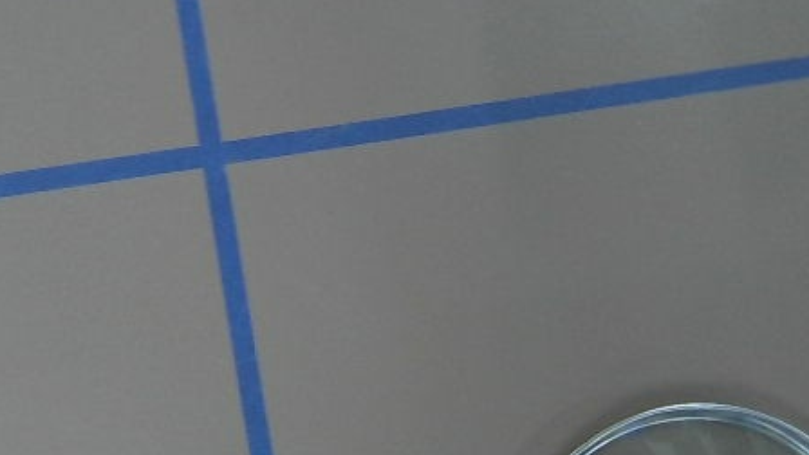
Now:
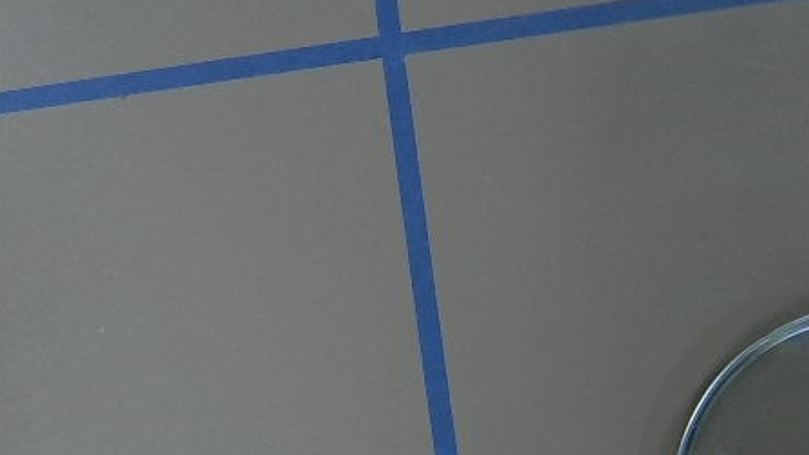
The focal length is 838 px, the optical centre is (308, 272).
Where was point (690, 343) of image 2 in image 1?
[517, 449]
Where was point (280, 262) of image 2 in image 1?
[101, 381]
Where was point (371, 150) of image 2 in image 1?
[194, 262]
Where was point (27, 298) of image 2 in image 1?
out of view
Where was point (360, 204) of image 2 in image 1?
[184, 318]
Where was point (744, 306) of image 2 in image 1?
[567, 409]
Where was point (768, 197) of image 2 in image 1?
[585, 302]
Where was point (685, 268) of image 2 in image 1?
[509, 374]
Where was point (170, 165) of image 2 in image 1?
out of view
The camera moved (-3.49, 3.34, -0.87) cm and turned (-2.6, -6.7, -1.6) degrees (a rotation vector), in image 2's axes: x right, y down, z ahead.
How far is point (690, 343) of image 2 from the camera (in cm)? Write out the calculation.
Match in image 1: (517, 449)
Lens distortion: small
Without the rotation = (517, 449) rotated by (2.6, 6.7, 1.6) degrees = (618, 423)
Parallax in y = 423 - 343 = 80 px
Pixels from centre = 423 - 272 = 151 px
Depth = (focal length * move down - pixels from centre * move ahead) / parallax = (838 * 3.34 - 151 * (-0.87)) / 80 = (2798.92 - (-131.37)) / 80 = 2930.29 / 80 = 36.6 cm
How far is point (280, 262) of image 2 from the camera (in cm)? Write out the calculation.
Match in image 1: (101, 381)
Lens distortion: small
Without the rotation = (101, 381) rotated by (2.6, 6.7, 1.6) degrees = (201, 336)
Parallax in x = 201 - 280 = -79 px
Pixels from centre = 201 - 308 = -107 px
Depth = (focal length * move right - pixels from centre * move ahead) / parallax = (838 * (-3.49) - (-107) * (-0.87)) / (-79) = (-2924.62 - 93.09) / (-79) = -3017.71 / (-79) = 38.2 cm
